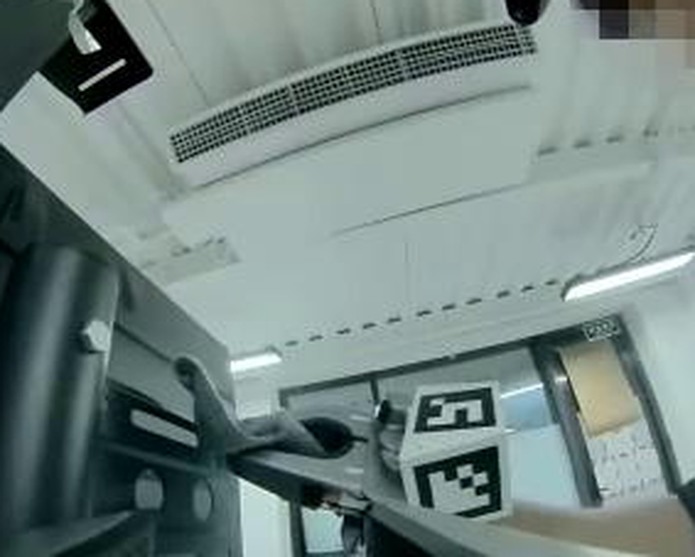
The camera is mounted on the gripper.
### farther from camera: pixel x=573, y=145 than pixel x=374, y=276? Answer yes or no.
no

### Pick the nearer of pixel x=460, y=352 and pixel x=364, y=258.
pixel x=364, y=258

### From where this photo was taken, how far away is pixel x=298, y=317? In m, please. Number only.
3.12

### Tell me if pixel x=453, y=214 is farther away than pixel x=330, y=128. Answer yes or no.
yes

